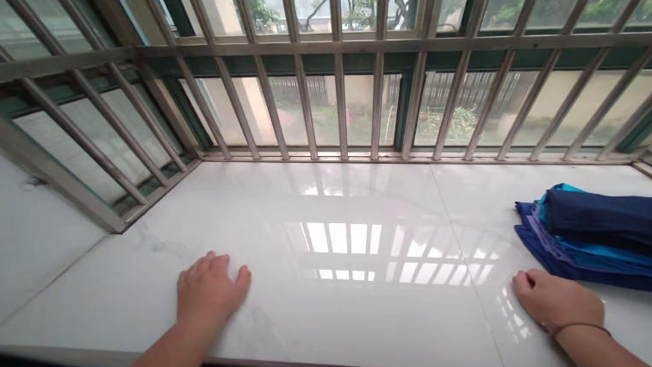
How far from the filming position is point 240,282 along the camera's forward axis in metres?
0.511

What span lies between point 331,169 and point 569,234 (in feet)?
2.211

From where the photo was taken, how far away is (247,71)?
0.751 meters

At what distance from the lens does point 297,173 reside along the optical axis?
970mm

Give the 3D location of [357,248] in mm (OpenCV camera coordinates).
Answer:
(169, 453, 1401)

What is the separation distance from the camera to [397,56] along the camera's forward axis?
0.678m

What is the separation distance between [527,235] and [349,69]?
68.2 cm

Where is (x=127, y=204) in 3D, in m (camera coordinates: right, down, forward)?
(-0.532, 0.075, 0.768)

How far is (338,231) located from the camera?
131.5cm

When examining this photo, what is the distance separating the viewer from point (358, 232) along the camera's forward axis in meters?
1.290

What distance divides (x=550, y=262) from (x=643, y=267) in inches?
4.99

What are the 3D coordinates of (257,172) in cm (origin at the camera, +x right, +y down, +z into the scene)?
(-24.1, -5.2, 97.6)

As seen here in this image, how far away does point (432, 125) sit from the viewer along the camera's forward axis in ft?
14.191

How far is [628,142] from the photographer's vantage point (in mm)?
795

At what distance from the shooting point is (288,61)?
0.775 m
